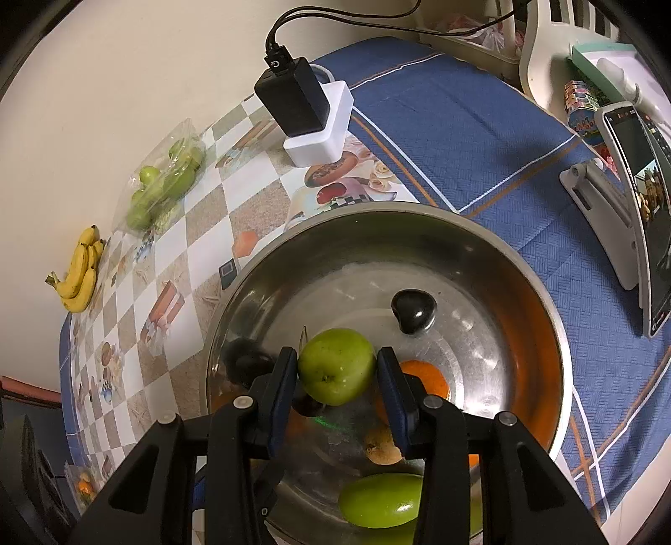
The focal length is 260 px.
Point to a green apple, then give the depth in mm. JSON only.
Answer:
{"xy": [336, 366], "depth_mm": 110}

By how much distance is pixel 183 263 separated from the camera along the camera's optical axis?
10.04 inches

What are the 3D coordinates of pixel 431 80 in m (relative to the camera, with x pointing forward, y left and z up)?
(0.214, -0.116, 0.246)

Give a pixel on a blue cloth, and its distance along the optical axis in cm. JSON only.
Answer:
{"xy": [482, 138], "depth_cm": 17.2}

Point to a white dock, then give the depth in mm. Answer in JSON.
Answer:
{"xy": [338, 115], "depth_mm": 206}

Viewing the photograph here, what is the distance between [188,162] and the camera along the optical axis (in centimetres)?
27.1

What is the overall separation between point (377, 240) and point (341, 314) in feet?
0.180

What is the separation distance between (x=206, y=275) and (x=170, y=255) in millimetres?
90

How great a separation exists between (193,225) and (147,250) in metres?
0.110

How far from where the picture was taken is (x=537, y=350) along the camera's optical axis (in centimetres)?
10.6

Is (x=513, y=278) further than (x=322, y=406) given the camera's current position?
No

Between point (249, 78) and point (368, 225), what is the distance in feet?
1.265

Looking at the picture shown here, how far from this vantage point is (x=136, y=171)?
32.1cm

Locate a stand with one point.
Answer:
(607, 222)

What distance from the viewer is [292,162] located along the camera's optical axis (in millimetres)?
239

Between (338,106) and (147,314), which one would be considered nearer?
(338,106)

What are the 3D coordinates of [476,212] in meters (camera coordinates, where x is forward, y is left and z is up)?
(0.160, -0.102, 0.054)

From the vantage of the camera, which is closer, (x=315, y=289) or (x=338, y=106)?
(x=315, y=289)

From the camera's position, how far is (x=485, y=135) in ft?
0.563

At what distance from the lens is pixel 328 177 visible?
215mm

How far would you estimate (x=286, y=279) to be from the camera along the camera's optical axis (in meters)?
0.181
